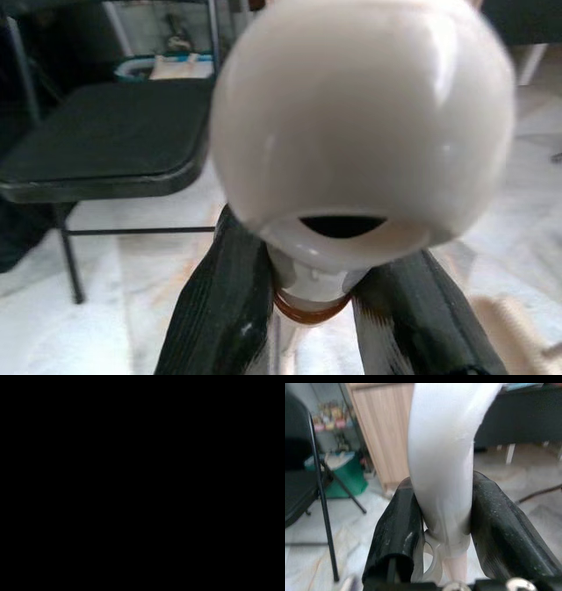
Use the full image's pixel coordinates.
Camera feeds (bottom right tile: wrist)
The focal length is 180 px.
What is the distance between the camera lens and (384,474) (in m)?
1.212

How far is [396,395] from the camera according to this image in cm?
88.9

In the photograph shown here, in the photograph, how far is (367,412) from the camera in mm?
951

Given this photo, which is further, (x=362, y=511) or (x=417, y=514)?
(x=362, y=511)

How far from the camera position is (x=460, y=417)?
0.063m

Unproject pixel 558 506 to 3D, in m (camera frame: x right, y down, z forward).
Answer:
(0.803, 0.113, 1.021)

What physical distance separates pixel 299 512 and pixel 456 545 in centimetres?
81.2

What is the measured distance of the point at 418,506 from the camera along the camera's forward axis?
69 millimetres

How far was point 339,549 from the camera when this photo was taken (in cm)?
98.8

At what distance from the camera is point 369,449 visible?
3.575ft

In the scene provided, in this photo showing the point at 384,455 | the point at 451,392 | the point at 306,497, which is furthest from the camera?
the point at 384,455

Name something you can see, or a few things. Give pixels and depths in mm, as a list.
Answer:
- dustpan handle (443, 448): 62 mm

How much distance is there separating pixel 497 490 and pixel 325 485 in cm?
90.6

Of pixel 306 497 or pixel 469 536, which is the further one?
pixel 306 497

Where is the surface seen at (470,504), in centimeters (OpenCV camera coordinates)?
(1.9, 0.7, 6.8)

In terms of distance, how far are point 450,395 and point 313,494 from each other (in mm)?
874

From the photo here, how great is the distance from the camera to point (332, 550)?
0.821 metres
